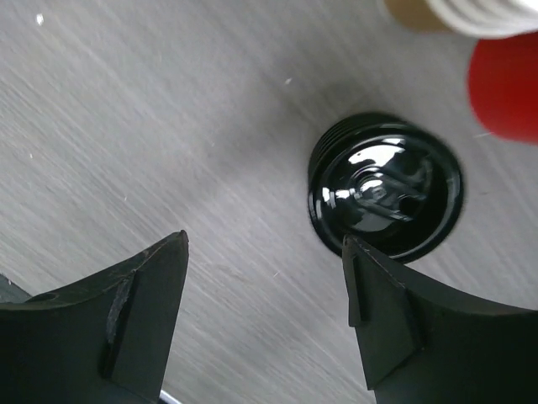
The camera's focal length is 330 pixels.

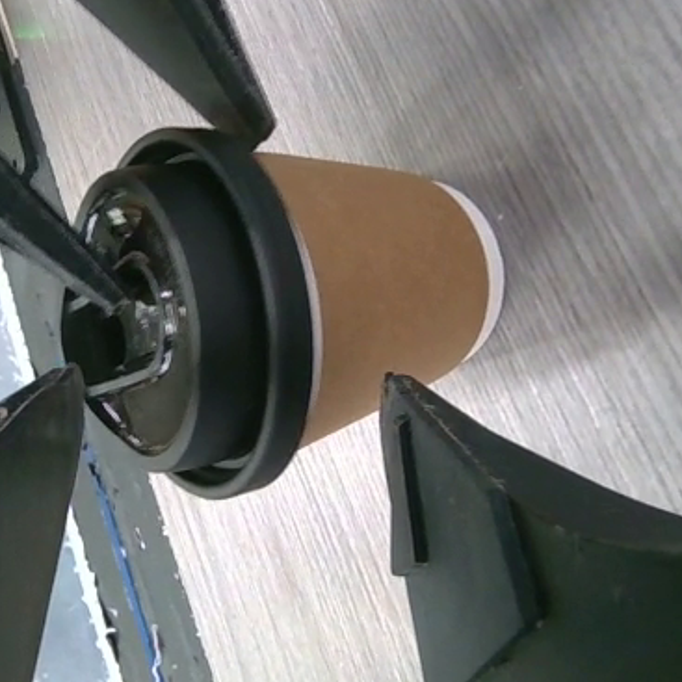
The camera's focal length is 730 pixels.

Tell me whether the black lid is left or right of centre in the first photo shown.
right
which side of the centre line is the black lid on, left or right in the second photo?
left
